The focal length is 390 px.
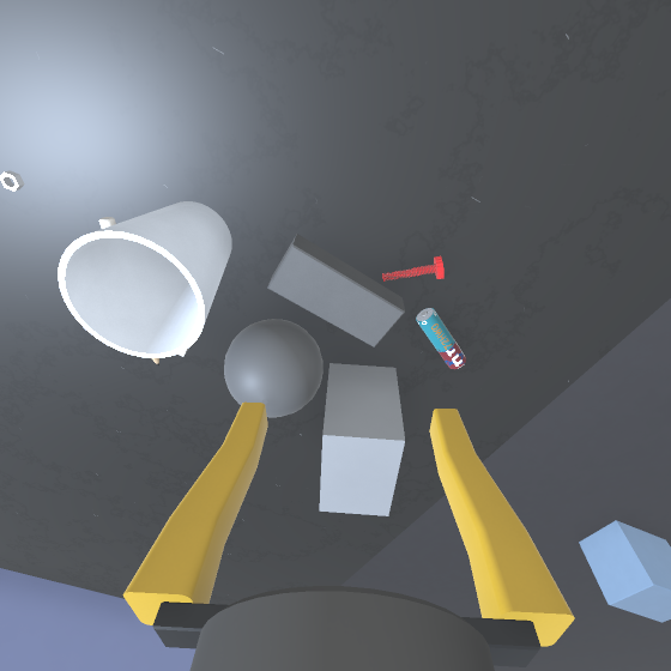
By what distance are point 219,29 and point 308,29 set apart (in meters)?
0.044

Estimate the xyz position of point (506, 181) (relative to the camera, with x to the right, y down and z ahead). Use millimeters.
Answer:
(98, -89, 223)

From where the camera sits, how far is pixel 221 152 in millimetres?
222

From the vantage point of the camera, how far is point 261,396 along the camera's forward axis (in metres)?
0.235

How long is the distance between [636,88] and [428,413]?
0.245 metres

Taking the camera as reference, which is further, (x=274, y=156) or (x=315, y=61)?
(x=274, y=156)

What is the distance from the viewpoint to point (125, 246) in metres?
0.213

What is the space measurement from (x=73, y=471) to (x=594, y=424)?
1.778m

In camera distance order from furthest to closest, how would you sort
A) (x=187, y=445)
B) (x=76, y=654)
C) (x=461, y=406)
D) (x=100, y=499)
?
1. (x=76, y=654)
2. (x=100, y=499)
3. (x=187, y=445)
4. (x=461, y=406)

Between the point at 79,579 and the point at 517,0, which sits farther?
the point at 79,579

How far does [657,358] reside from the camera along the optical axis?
1375 millimetres

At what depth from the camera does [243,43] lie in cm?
19.3

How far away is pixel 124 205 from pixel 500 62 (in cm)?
22.6

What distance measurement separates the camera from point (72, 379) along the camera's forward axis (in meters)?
0.326

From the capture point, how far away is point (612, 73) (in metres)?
0.193

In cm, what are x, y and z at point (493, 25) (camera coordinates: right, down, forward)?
(7.5, -14.8, 18.5)

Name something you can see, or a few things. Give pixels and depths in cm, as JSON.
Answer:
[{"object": "nut", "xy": [8, 182], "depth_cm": 23.5}, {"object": "cup", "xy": [144, 282], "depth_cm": 22.8}, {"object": "bolt", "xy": [419, 271], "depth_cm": 24.6}, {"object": "battery", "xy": [441, 338], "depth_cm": 26.8}, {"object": "ball", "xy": [273, 367], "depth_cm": 23.2}, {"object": "block", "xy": [336, 291], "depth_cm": 24.4}]

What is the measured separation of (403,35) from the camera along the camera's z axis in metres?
0.188
